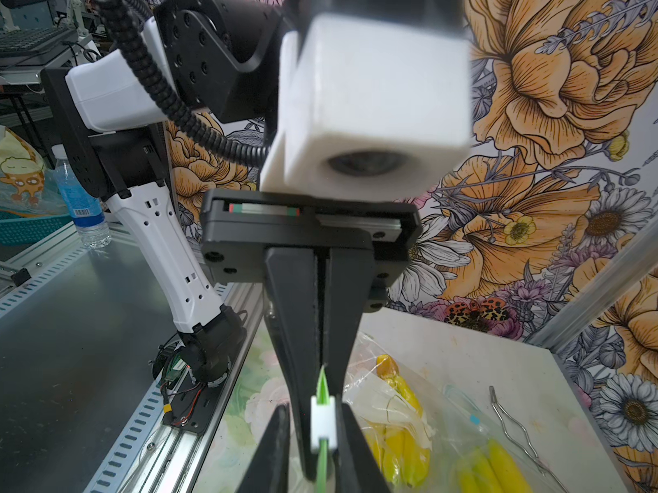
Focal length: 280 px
### From the camera's point of view, which is nearer: the yellow banana at (398,440) or the slider at (322,422)?
slider

### Is pixel (619,95) farther from the camera than pixel (170,445), or is it the other way around?
pixel (619,95)

### What distance is pixel (28,357) from the camera at? Measure in millimetres. Leave out the unit.
431

### How big is the depth gap between pixel (556,162) and pixel (188,66)? Measure in millimetres. Leave out the unit.
337

